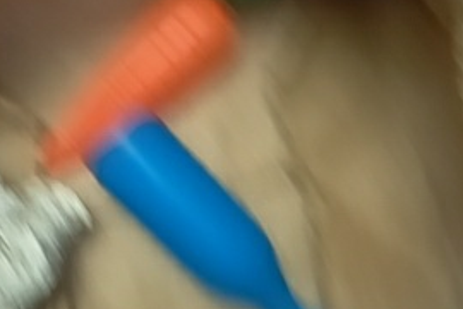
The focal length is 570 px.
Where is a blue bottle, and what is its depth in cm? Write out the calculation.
Position in the image: (143, 165)
Edges: (191, 270), (248, 215)
Size in the image = √((248 - 191)² + (270 - 215)²) = 79 px
Real size ≈ 2.9 cm
Depth = focal length · real size / size in the image = 570 · 2.9 / 79 = 20.9 cm
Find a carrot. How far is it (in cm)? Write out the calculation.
Position in the image: (182, 40)
Edges: (43, 141), (225, 4)
Size in the image = √((225 - 43)² + (141 - 4)²) = 228 px
Real size ≈ 9.3 cm
Depth = focal length · real size / size in the image = 570 · 9.3 / 228 = 23.2 cm
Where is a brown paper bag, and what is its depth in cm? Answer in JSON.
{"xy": [398, 117], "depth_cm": 23.5}
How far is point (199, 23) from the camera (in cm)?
22.3
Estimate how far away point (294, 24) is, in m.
0.24
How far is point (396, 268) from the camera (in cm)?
22.9
